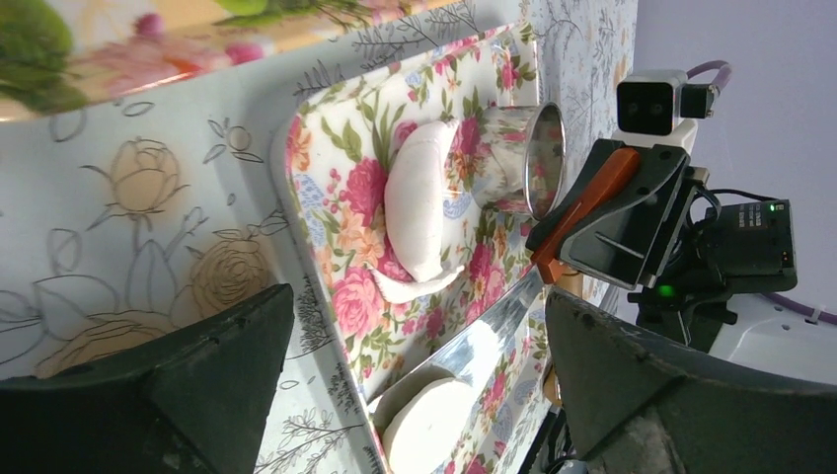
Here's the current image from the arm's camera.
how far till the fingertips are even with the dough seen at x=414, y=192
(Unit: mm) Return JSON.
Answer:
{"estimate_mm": 49}
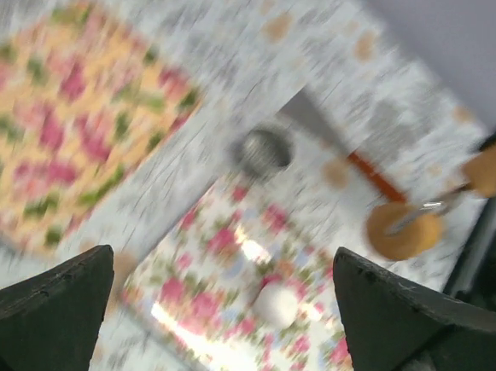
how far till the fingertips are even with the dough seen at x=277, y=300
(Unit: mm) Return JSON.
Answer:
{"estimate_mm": 101}
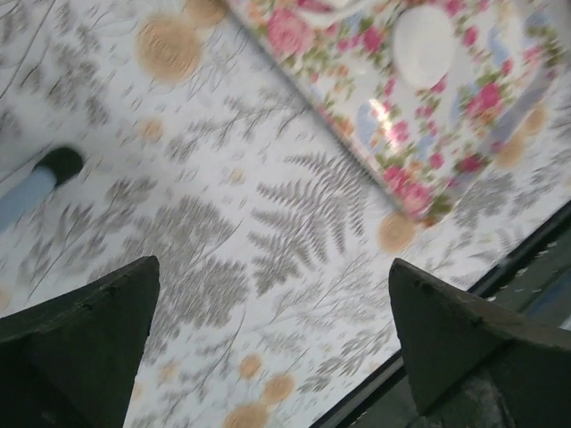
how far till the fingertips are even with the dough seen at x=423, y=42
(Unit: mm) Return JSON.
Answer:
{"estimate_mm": 220}
